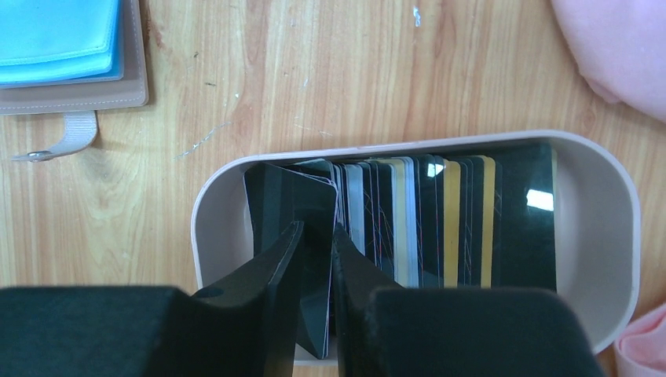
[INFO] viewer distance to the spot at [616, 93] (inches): 6.0
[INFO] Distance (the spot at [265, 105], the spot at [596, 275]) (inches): 7.2
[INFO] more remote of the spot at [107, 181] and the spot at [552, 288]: spot at [107, 181]
